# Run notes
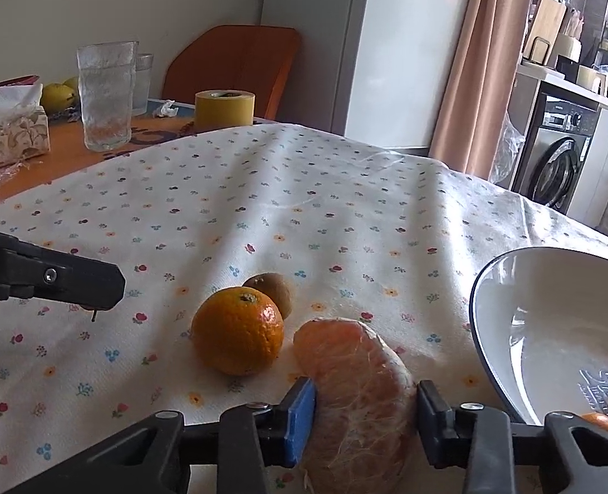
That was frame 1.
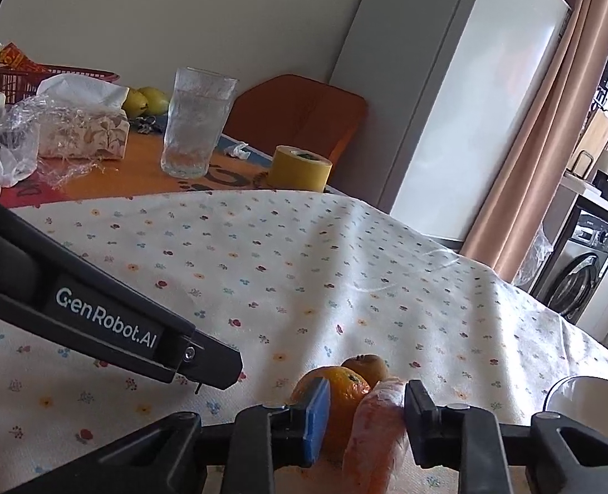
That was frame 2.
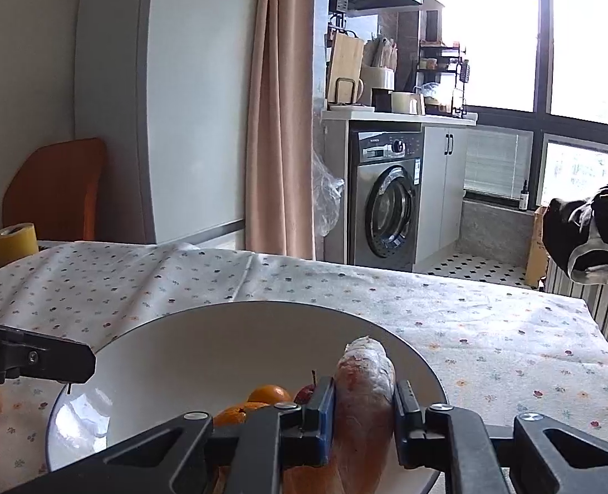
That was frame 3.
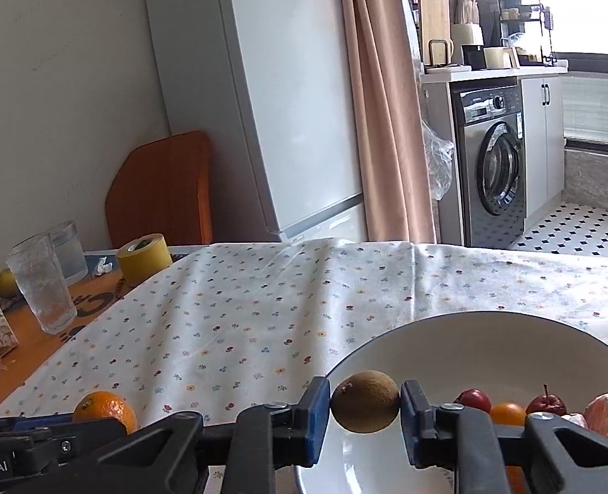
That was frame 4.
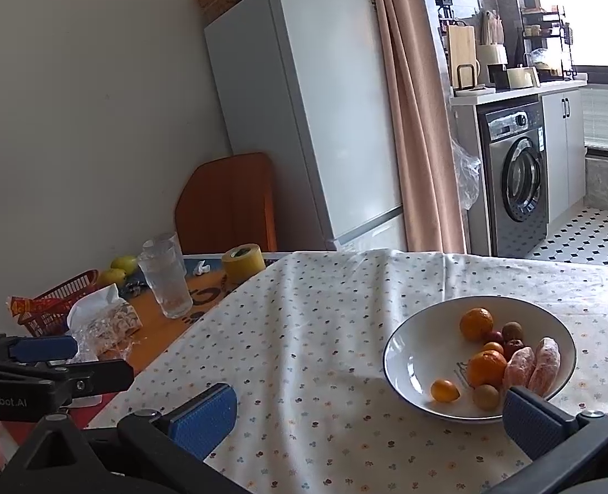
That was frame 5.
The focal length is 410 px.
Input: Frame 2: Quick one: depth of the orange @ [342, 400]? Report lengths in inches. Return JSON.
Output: {"answer_in": 5.8}
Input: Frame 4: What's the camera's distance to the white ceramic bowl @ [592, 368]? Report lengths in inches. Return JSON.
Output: {"answer_in": 8.1}
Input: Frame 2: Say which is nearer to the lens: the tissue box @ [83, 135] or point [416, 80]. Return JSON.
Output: {"answer": "tissue box @ [83, 135]"}
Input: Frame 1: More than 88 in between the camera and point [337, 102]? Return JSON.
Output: {"answer": false}
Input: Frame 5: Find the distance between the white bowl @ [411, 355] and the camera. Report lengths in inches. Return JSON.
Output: {"answer_in": 17.7}
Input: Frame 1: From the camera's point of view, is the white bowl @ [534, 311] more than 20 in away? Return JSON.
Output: {"answer": false}
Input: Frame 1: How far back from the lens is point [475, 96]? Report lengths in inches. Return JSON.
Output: {"answer_in": 42.6}
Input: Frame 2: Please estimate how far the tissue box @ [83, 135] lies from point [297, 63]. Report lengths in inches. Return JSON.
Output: {"answer_in": 40.7}
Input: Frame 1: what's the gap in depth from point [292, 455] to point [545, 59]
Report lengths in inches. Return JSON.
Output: {"answer_in": 51.7}
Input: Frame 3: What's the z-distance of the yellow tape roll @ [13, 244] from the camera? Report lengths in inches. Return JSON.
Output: {"answer_in": 19.7}
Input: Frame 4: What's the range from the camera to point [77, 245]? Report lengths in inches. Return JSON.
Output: {"answer_in": 26.5}
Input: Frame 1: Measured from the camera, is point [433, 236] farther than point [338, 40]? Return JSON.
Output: {"answer": false}
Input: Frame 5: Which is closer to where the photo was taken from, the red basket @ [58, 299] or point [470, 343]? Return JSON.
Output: {"answer": "point [470, 343]"}
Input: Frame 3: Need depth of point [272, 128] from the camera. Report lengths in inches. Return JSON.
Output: {"answer_in": 48.3}
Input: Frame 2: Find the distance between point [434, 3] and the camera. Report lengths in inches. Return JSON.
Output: {"answer_in": 37.2}
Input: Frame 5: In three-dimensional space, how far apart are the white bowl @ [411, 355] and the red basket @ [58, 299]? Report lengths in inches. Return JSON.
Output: {"answer_in": 29.2}
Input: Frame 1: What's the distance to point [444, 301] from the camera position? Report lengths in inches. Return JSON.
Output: {"answer_in": 8.9}
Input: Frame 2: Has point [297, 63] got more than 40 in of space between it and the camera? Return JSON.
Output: {"answer": true}
